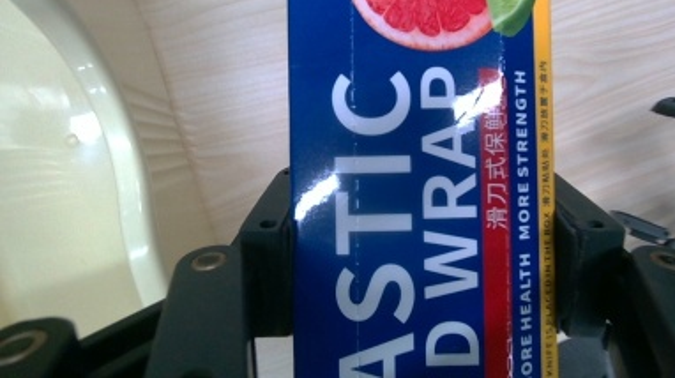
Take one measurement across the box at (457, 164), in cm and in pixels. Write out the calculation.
Actual size ≈ 5.3 cm
Opposite edges: (293, 167), (552, 163)
Size in the image = sqrt((552 - 293)^2 + (167 - 163)^2) = 259 px
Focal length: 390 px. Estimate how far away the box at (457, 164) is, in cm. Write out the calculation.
Distance from the camera = focal length * actual size / size in the image = 390 * 5.3 / 259 = 8.0 cm
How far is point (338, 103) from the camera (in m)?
0.078
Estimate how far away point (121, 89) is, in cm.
15.0
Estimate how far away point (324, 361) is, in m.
0.077
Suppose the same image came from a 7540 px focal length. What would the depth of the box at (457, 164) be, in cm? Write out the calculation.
Distance from the camera = focal length * actual size / size in the image = 7540 * 5.3 / 259 = 154.3 cm
